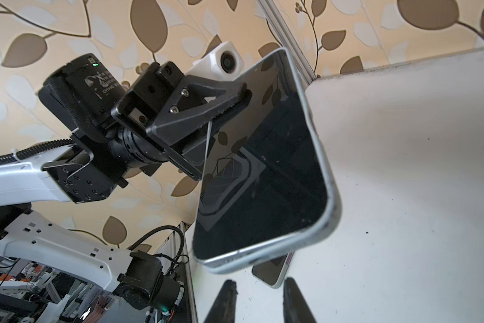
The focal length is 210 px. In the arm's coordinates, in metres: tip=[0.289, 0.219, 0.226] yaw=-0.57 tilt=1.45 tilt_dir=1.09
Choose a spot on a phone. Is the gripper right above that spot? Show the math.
Phone: pixel (270, 206)
Where the gripper would land: (256, 290)
Offset right in the image ≈ 0.026 m
Offset up in the image ≈ 0.015 m
Image right, in the arm's axes = (cos(yaw), sin(yaw)) = (cos(-0.57), sin(-0.57)) = (0.842, -0.540)
Image up, in the arm's axes = (-sin(yaw), cos(yaw)) = (0.540, 0.842)
Move = offset right · image right + offset up · image up = 0.026 · (0.842, -0.540) + 0.015 · (0.540, 0.842) = (0.030, -0.001) m
New position = tip + move = (0.289, 0.219) + (0.030, -0.001) = (0.319, 0.218) m
Distance to move = √(0.030² + (-0.001)²) = 0.030 m
Lined up (within 0.02 m)? 0.030 ≥ 0.02, so no
